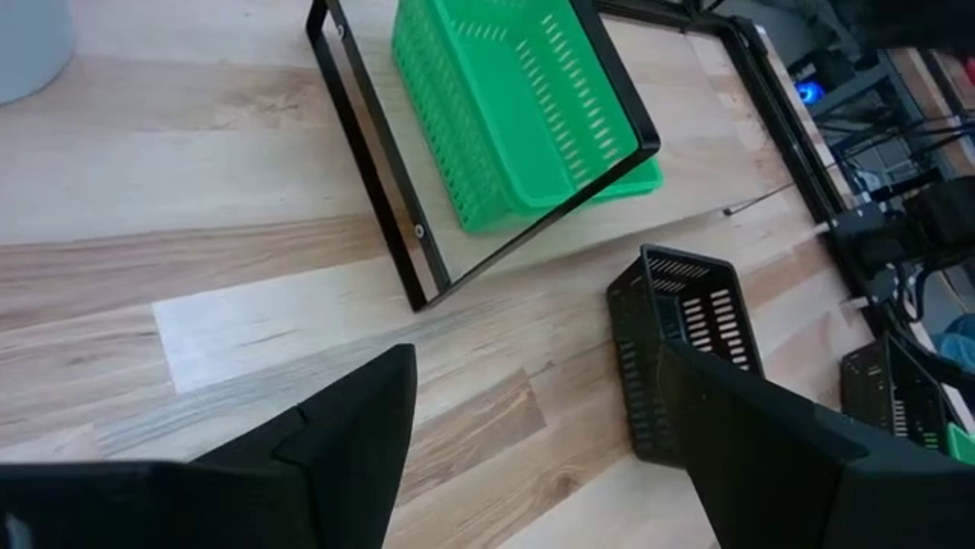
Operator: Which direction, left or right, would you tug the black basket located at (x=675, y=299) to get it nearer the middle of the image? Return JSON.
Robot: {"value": "left"}
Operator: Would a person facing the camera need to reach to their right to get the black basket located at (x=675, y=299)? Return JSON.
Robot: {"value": "no"}
